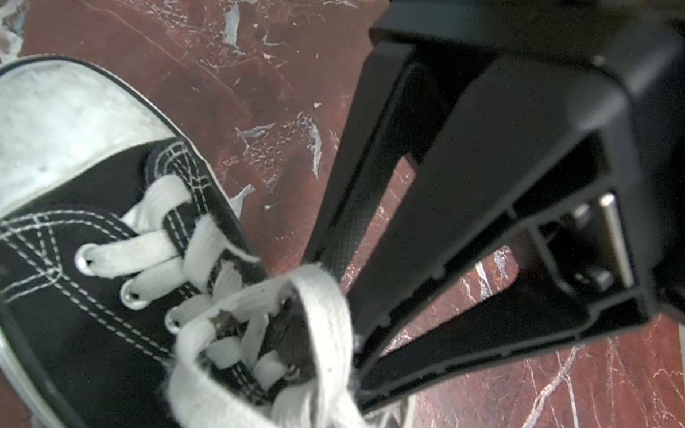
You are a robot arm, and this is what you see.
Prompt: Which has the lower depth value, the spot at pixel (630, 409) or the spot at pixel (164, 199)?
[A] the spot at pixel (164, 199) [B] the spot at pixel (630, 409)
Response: A

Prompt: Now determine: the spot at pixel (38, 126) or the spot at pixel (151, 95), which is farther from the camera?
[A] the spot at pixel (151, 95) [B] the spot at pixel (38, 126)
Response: A

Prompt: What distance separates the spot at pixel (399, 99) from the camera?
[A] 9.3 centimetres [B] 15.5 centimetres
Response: A

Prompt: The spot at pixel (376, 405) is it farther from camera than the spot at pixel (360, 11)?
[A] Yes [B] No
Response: B

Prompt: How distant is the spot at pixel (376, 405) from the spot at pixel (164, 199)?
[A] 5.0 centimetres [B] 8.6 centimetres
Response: B

